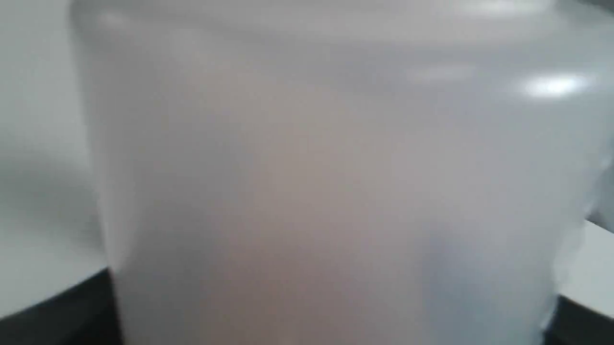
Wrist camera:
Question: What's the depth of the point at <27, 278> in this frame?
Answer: Roughly 35.2 cm from the viewpoint.

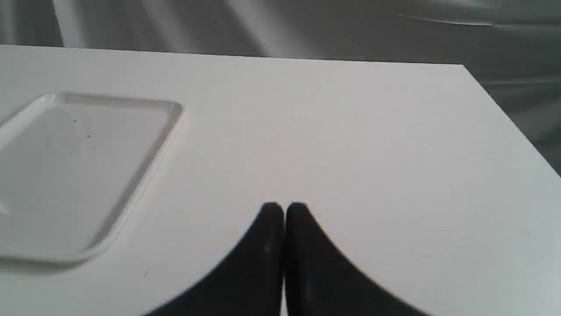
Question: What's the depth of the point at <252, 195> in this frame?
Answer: Roughly 39.1 cm from the viewpoint.

